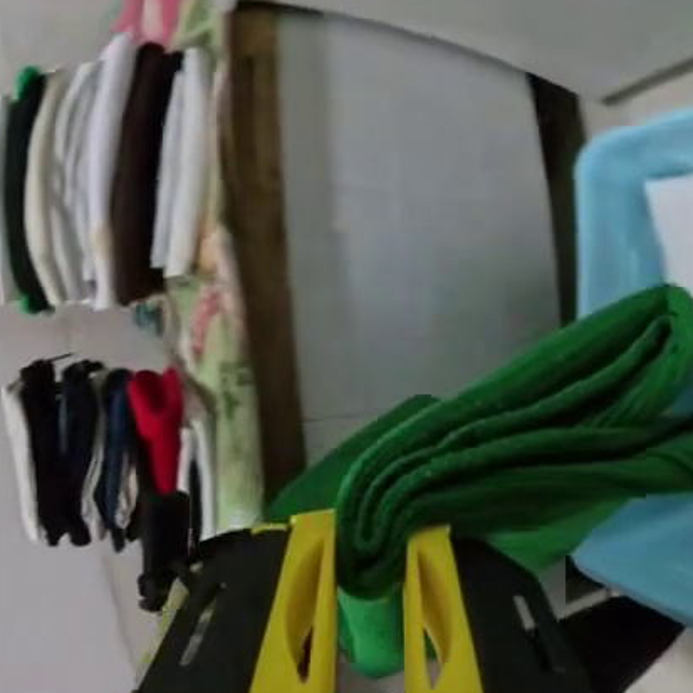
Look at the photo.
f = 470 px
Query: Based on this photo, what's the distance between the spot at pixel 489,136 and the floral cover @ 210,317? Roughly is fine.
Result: 18 in
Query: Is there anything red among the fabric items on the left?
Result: Yes, there is.
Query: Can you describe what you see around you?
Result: My yellow and black gripper is holding a folded green cloth, with a light blue plastic container to the right. On the left are two rows of folded or stacked fabric items in white, black, brown, red and other colours, lying next to a pale green floral fabric. A plain pale surface and a strip of brown fill the middle of the view.
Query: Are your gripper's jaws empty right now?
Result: No, they aren't.
